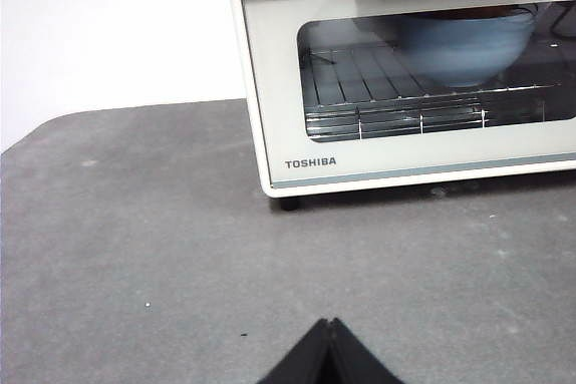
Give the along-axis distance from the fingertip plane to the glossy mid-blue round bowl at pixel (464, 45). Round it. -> Close to 0.26 m.
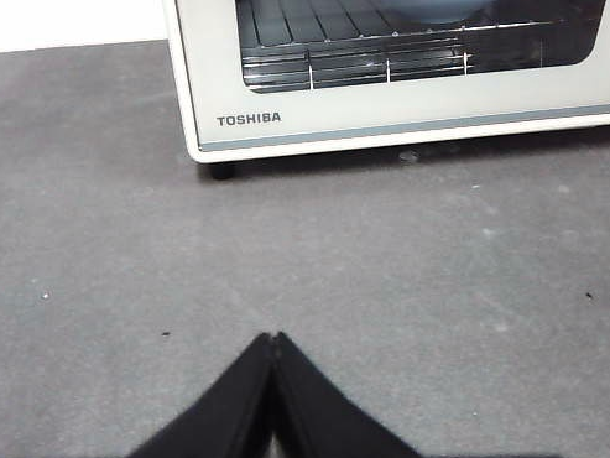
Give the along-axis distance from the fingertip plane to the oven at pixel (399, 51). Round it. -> Close to 0.26 m.
